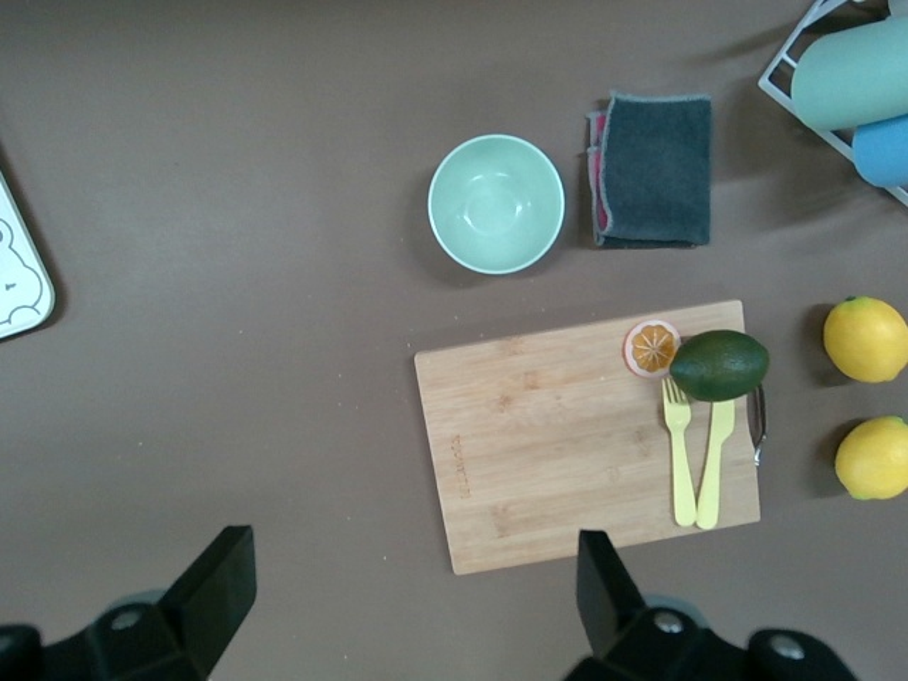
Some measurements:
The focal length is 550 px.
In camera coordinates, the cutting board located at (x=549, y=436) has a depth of 553mm.
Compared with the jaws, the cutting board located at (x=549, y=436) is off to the right.
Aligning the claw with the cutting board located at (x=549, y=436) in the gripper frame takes 107mm to the right and 79mm down.
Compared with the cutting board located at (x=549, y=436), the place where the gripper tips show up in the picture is lower.
